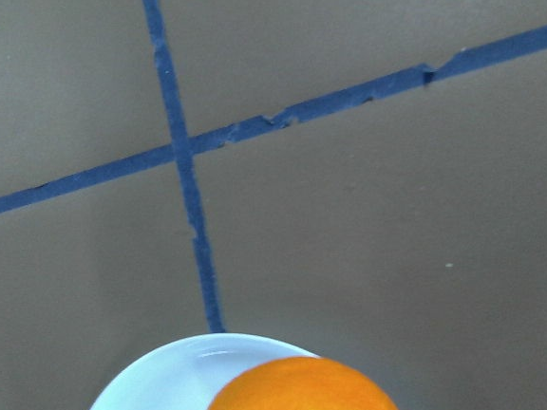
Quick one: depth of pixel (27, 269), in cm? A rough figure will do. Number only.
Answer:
26
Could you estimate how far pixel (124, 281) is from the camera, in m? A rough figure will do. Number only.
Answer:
0.24
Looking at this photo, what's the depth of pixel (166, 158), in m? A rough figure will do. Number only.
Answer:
0.24
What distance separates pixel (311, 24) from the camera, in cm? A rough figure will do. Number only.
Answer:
22
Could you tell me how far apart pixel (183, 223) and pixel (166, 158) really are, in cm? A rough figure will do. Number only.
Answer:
4
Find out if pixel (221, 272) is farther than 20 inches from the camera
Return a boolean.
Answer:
False
